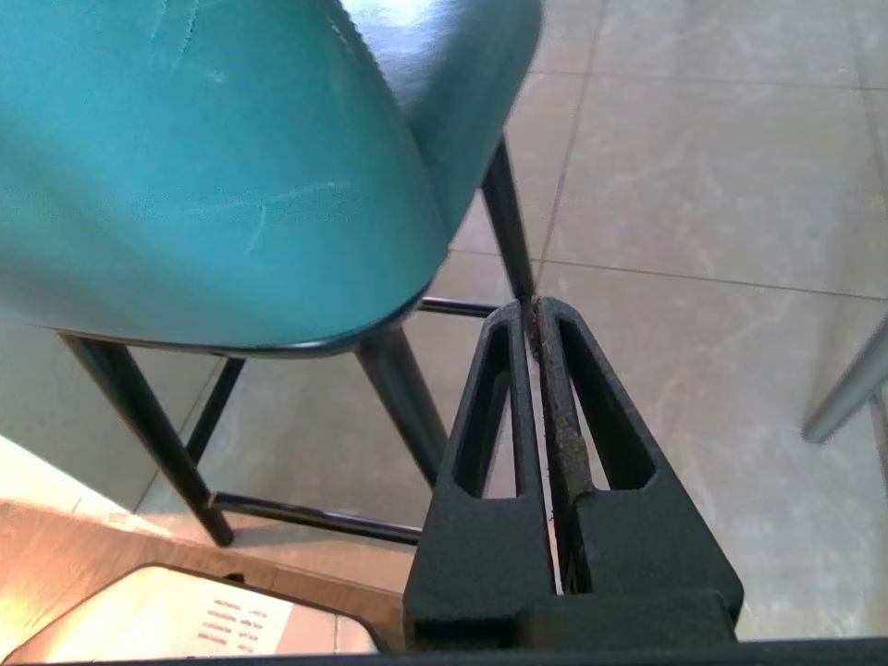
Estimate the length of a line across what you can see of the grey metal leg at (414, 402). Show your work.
True size ≈ 3.5 cm
Edge pixels: (390, 415), (430, 395)
Size in pixels = √((430 - 390)² + (415 - 395)²) = 45 px
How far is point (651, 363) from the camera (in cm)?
93.8
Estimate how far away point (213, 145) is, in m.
0.20
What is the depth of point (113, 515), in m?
0.88
